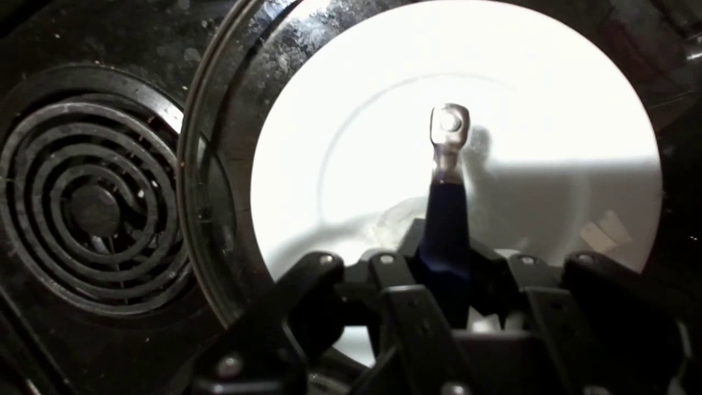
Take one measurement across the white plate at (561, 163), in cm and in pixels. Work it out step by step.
Real size ≈ 20.9 cm
Edge pixels: (259, 141), (653, 132)
Apparent size = √((653 − 259)² + (141 − 132)²) = 394 px
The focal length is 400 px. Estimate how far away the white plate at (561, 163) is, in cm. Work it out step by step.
Distance from the camera = focal length × real size / apparent size = 400 × 20.9 / 394 = 21.2 cm
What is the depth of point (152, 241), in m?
0.270
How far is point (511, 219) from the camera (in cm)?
23.5
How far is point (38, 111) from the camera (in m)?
0.254
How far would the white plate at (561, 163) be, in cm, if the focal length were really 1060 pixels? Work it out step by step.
Distance from the camera = focal length × real size / apparent size = 1060 × 20.9 / 394 = 56.2 cm
